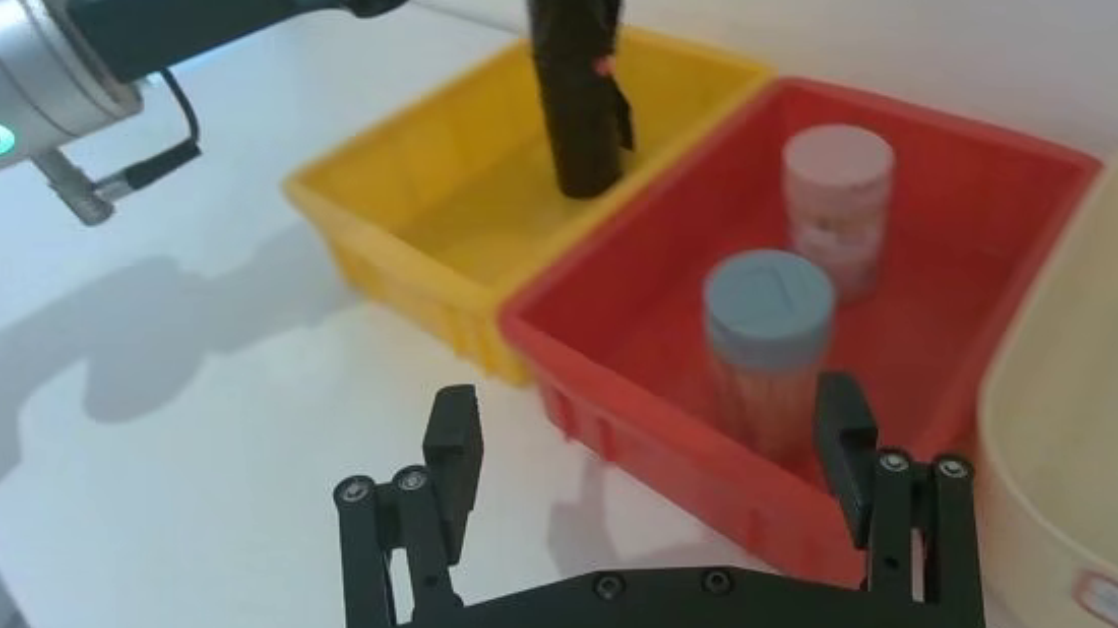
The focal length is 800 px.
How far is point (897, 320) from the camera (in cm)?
39.8
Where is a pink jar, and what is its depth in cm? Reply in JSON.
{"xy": [834, 163], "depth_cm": 36.7}
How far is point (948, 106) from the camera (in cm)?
48.8
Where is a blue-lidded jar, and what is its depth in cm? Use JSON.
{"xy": [771, 303], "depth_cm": 30.3}
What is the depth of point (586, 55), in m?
0.435
